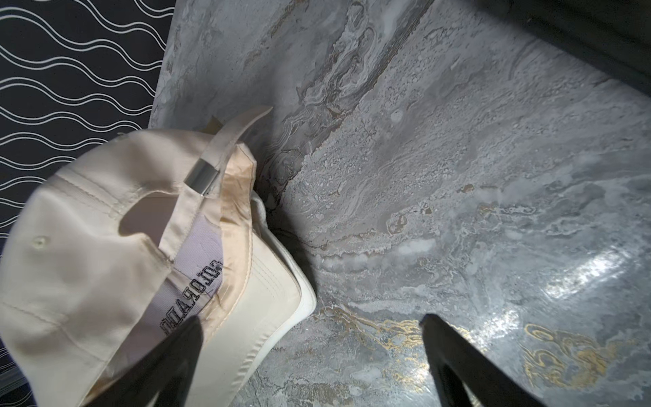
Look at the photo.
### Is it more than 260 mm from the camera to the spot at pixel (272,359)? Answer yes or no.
Yes

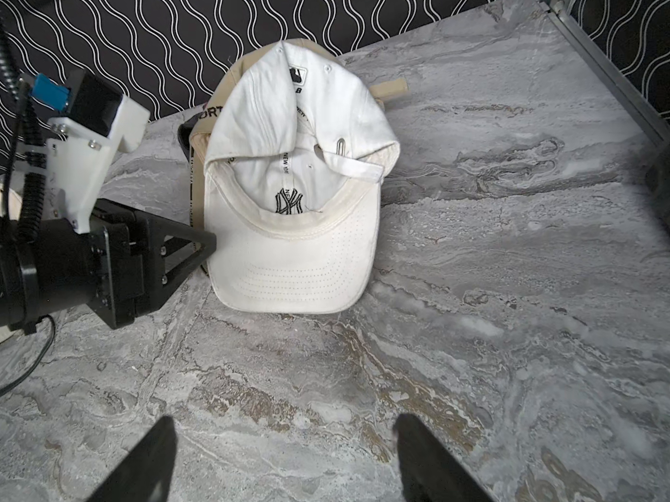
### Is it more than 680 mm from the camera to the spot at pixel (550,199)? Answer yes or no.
No

